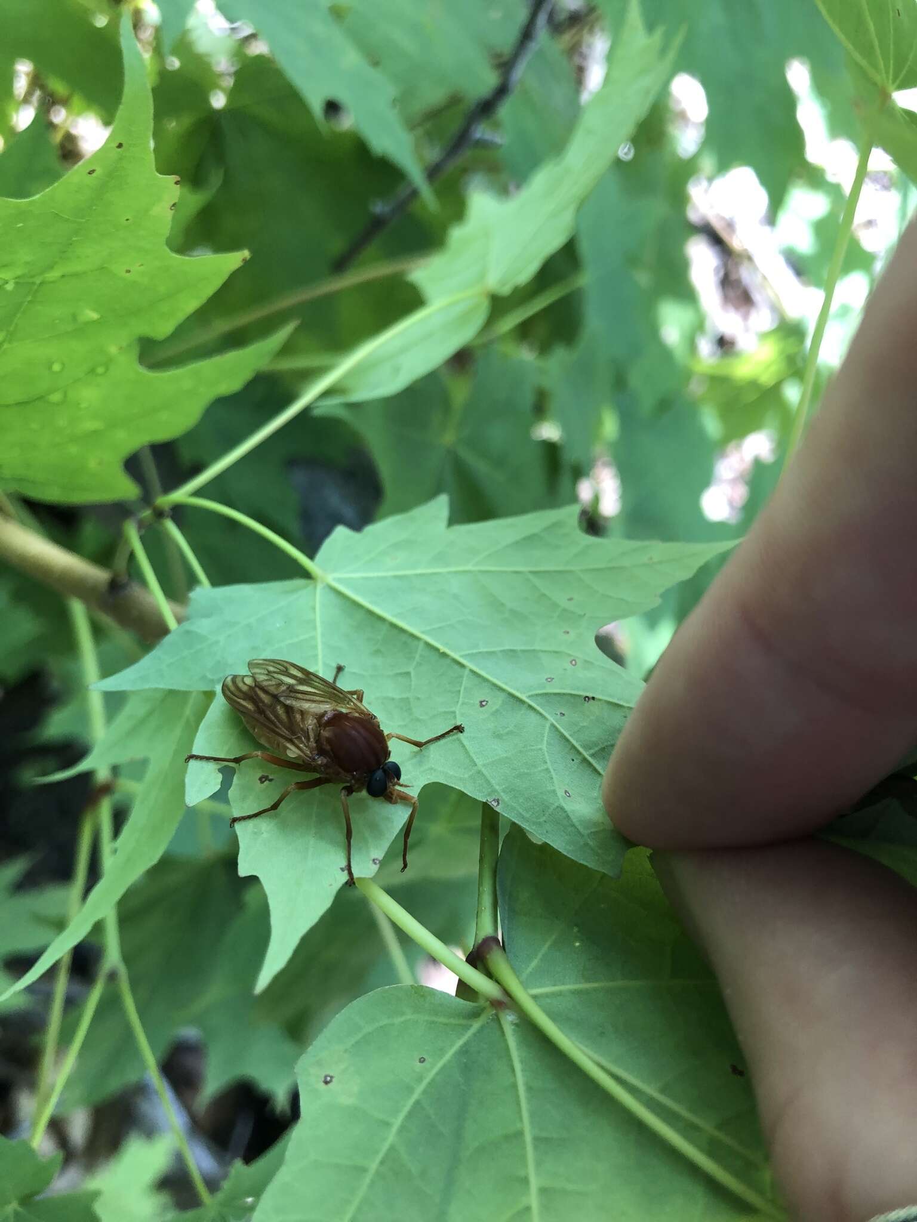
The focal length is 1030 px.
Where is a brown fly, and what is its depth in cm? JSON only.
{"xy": [318, 736], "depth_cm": 8.1}
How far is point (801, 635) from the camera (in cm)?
6.4
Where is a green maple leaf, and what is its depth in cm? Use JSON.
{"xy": [429, 679], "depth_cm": 8.1}
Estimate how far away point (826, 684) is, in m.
0.066
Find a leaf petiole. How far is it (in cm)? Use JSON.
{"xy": [828, 301], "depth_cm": 8.5}
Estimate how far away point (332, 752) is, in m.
0.079
